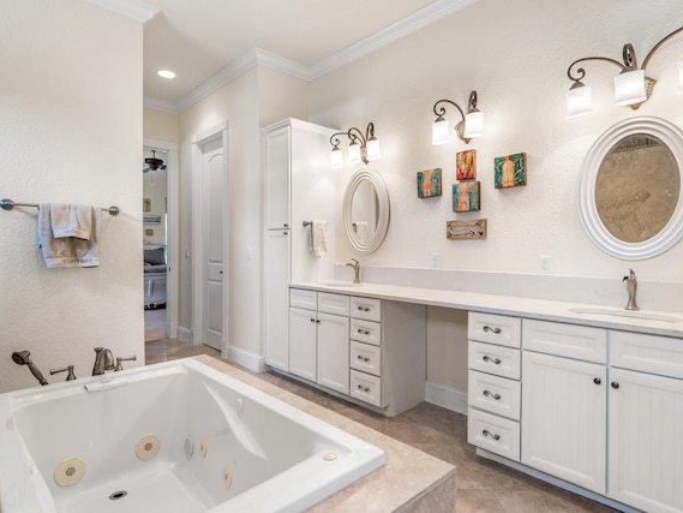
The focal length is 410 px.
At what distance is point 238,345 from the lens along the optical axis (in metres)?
3.98

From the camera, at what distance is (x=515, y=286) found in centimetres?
246

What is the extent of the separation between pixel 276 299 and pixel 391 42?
2.30 metres

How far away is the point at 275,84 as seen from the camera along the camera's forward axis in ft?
12.4

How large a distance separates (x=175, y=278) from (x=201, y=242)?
64cm

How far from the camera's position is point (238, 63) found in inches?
150

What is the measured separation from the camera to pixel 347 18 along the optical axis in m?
3.08

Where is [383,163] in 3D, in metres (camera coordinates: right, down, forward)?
(0.34, -0.74, 3.29)

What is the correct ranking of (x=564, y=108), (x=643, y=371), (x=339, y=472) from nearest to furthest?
(x=339, y=472), (x=643, y=371), (x=564, y=108)

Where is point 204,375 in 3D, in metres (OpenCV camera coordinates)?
(-0.65, 0.56, 1.96)

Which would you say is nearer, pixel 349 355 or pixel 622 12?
pixel 622 12

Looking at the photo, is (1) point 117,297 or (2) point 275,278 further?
(2) point 275,278

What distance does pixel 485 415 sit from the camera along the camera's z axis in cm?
208

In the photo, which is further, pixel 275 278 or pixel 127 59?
pixel 275 278

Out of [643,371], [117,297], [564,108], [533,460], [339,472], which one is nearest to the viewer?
[339,472]

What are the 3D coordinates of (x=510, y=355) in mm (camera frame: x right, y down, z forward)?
(824, 479, 1973)

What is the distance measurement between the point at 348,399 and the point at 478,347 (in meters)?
1.23

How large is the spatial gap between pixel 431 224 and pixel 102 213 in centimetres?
222

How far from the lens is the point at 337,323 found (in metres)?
2.95

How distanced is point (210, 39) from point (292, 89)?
81 centimetres

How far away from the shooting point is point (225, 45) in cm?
353

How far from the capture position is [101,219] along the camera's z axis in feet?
8.66

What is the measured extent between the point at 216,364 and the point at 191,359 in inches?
5.5
